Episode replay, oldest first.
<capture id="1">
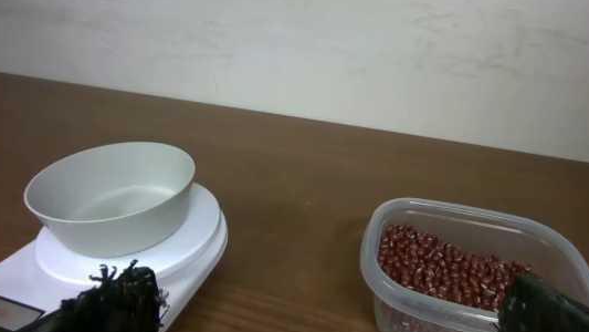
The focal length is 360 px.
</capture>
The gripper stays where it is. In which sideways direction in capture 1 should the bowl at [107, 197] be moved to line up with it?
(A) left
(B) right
B
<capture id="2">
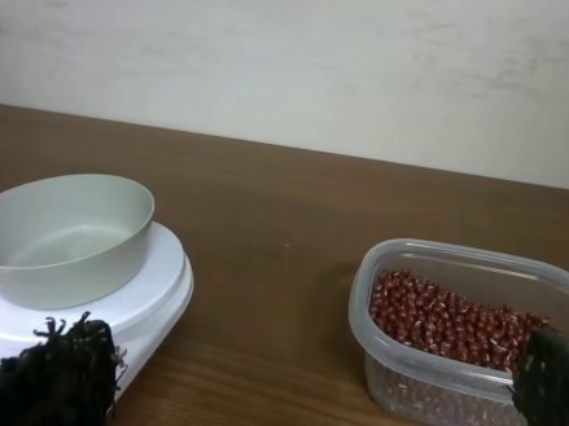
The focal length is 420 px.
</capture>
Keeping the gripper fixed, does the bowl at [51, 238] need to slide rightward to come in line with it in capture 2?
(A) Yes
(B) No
A
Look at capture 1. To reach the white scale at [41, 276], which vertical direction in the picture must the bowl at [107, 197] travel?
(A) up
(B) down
B
